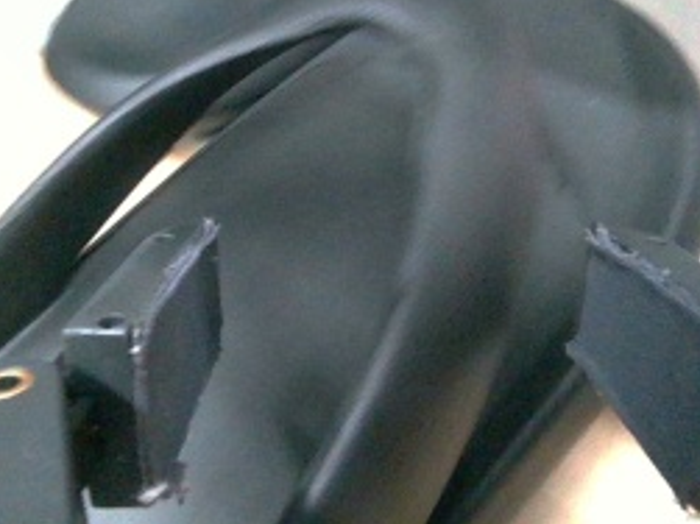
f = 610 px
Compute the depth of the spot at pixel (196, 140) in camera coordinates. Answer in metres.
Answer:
0.200 metres
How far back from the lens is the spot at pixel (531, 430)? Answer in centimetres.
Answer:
11.9 centimetres
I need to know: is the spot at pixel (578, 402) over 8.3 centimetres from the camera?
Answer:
yep
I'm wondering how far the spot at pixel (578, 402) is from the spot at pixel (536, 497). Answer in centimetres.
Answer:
2.6 centimetres
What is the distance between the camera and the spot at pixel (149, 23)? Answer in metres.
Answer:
0.183 metres
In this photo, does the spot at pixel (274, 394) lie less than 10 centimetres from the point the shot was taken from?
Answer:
nope
